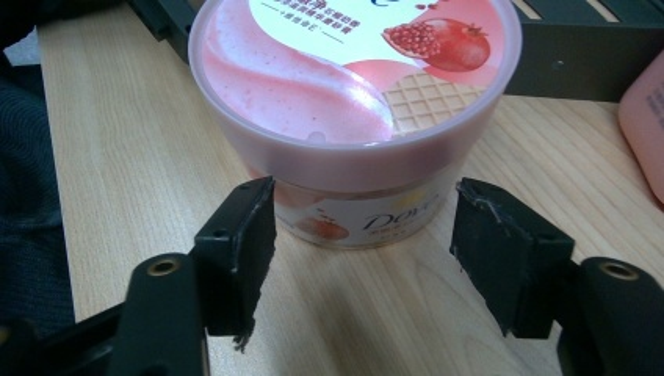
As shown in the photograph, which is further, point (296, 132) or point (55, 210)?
point (55, 210)

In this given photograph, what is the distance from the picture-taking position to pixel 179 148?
170mm

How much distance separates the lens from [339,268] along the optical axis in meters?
0.136

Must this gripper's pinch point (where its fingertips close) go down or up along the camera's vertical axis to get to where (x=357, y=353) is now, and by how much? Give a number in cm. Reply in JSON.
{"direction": "down", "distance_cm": 5.0}

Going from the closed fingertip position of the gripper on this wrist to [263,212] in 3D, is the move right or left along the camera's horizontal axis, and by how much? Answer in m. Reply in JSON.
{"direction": "left", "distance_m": 0.025}

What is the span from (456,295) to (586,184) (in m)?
0.080

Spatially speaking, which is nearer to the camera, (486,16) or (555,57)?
(486,16)

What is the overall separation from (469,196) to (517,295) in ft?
0.092

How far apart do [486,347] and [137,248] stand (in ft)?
0.469

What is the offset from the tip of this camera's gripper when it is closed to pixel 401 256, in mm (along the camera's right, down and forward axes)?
(20, 19, 25)

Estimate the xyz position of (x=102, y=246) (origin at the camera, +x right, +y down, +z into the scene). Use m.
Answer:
(-0.099, 0.025, 0.146)

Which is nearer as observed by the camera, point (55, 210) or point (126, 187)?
point (126, 187)

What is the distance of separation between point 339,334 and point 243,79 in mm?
93

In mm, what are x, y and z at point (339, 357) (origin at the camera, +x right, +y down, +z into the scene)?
(3, 60, 120)

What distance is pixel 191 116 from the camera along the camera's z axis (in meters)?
0.180

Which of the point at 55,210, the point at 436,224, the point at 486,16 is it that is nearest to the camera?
the point at 486,16

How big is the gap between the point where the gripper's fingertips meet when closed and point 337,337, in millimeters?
48

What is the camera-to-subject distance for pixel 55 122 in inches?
7.21

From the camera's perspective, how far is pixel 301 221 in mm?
119

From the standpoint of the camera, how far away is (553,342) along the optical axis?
0.386 feet

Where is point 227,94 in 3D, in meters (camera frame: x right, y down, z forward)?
(-0.027, -0.025, 0.090)

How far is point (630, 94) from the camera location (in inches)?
5.86

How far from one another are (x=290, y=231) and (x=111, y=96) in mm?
137

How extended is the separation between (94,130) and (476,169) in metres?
0.194

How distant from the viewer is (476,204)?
88mm

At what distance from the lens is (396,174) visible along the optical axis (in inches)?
3.52

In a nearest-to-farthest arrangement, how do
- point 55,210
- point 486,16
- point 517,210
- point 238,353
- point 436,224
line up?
point 517,210, point 486,16, point 238,353, point 436,224, point 55,210
